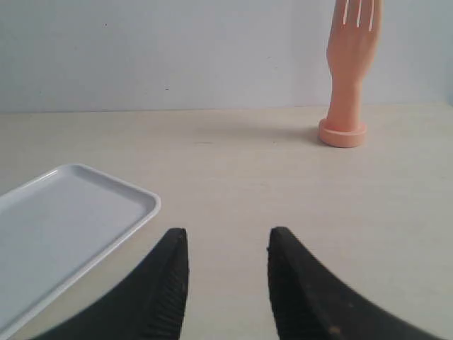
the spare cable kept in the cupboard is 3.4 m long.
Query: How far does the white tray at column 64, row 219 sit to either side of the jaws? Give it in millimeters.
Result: 190 mm left
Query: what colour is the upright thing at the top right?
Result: it's a pinkish orange.
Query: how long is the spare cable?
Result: the spare cable is 3.4 m long.
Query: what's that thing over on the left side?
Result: it's a shallow tray with rounded corners.
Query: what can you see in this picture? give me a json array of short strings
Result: ["light grey tray", "pinkish orange upright object with slits and a round base", "two dark gripper fingers", "pale beige surface", "plain light wall"]
